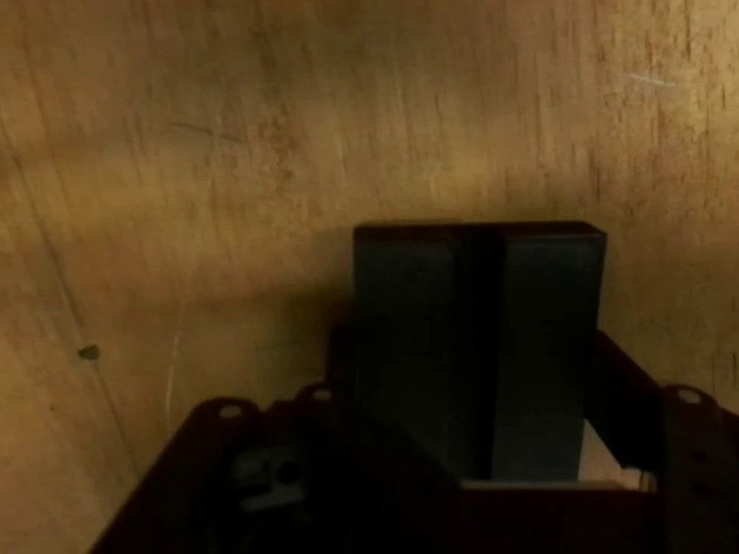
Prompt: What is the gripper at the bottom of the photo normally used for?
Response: It is normally used for grasping and holding objects.

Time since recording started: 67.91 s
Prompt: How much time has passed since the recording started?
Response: 67.91 seconds have passed since the recording started.

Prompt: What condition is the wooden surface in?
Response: Scratched and marked

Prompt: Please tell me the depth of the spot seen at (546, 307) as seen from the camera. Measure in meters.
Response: 0.146 m

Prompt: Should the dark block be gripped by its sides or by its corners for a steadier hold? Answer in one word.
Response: Sides

